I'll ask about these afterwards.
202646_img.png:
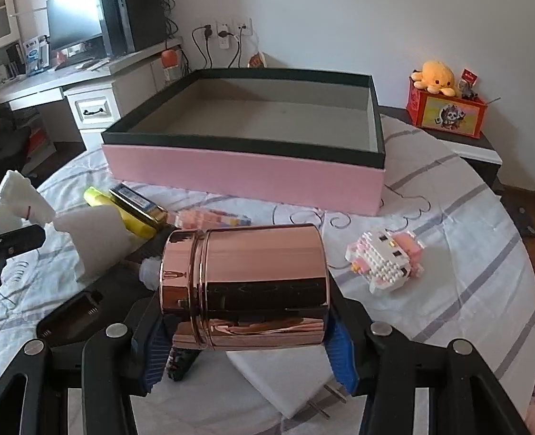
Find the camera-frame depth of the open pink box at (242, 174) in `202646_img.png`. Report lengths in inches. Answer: 9.7
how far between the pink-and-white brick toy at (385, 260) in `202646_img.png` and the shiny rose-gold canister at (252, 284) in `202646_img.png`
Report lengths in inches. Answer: 4.5
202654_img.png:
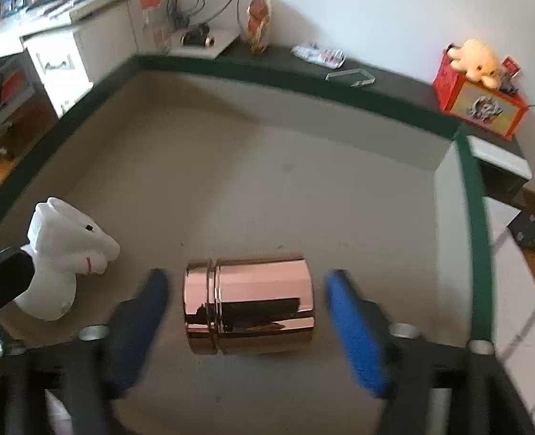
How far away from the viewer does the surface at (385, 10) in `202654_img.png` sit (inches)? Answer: 30.2
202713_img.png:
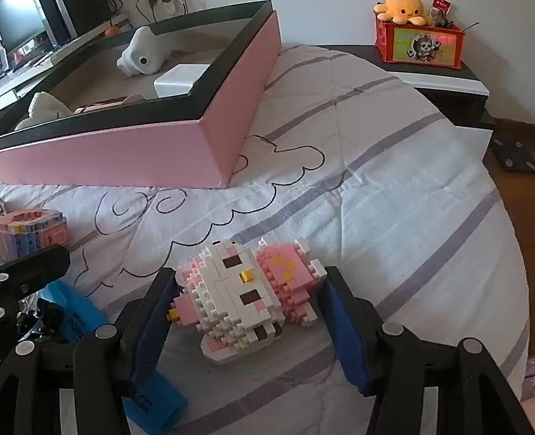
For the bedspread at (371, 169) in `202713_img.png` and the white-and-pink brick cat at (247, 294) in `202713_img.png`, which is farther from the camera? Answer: bedspread
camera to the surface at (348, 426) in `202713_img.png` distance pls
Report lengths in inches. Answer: 3.1
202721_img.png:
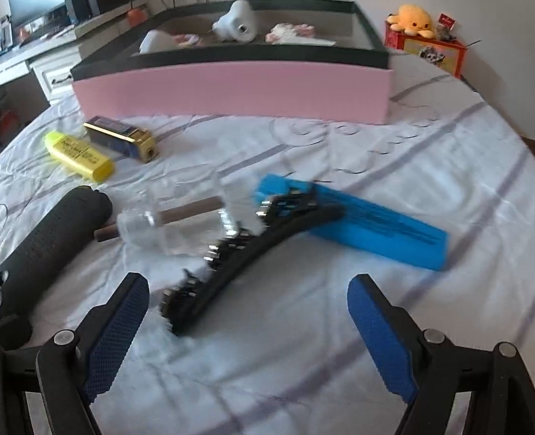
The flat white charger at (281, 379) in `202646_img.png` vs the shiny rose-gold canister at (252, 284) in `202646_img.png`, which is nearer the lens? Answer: shiny rose-gold canister
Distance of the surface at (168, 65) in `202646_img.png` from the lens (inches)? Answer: 40.4
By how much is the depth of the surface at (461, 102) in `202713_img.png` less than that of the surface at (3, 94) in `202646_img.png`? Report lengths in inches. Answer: 9.8
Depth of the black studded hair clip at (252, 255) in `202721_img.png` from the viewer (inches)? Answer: 4.8
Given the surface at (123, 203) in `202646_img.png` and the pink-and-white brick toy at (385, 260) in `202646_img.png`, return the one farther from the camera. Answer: surface at (123, 203) in `202646_img.png`
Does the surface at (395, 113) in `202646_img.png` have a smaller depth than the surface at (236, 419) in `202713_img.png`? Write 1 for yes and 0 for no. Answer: 0
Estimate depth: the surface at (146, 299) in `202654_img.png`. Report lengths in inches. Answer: 3.5
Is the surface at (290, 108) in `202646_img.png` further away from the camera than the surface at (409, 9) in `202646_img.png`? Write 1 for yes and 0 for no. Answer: 0
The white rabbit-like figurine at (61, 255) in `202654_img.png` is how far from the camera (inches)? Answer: 4.7
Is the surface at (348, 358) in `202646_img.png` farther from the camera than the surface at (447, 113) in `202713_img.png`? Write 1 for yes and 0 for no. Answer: 0
